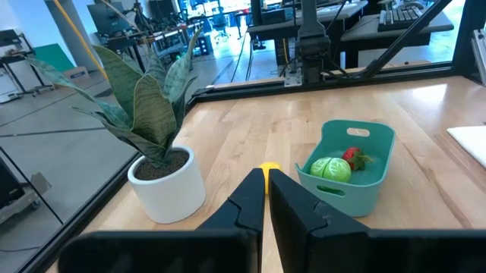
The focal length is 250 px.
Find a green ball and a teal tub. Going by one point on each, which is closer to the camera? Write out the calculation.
Green ball: at (329, 167), depth ≈ 32.7 cm
Teal tub: at (351, 196), depth ≈ 27.9 cm
Compare the depths: 27.9 < 32.7
Answer: teal tub
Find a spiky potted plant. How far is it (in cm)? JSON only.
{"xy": [144, 120], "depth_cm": 28.4}
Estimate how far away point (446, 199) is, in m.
0.30
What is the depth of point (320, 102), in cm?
62.2
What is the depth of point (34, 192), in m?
1.86
